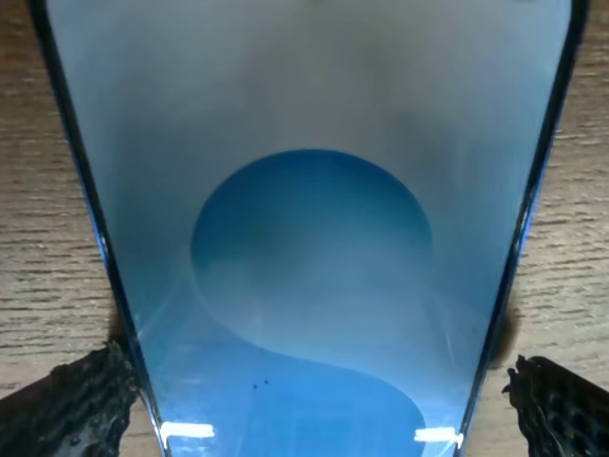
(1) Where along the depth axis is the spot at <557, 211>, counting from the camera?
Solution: Its depth is about 3in.
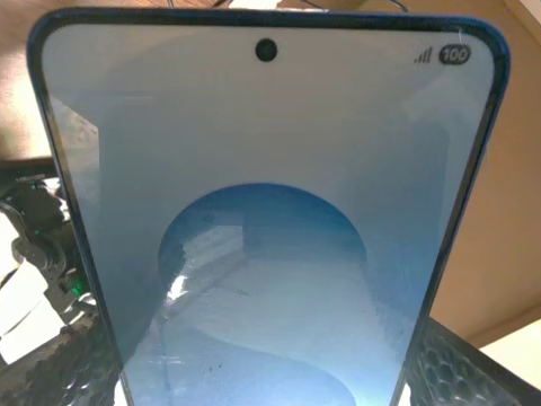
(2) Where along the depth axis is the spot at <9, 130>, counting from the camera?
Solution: Its depth is about 17in.
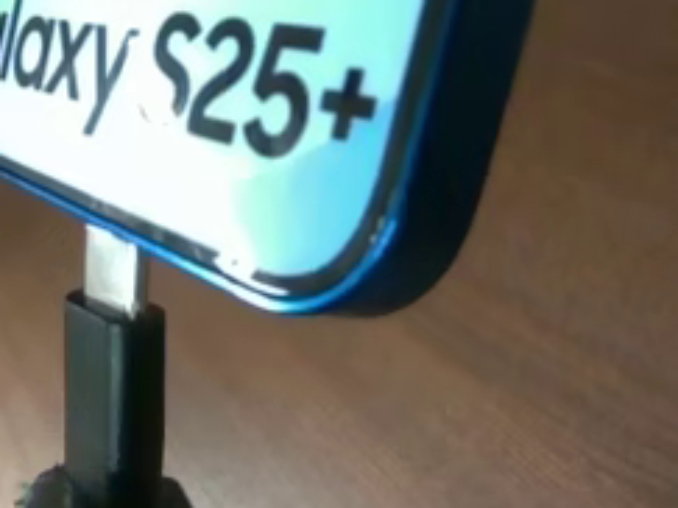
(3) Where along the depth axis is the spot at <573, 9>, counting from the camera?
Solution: Its depth is about 20in.
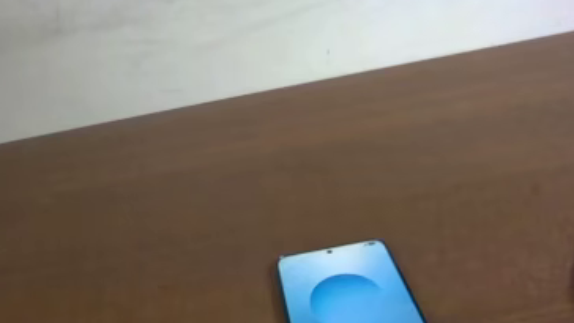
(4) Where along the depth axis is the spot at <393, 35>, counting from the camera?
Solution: Its depth is about 25in.
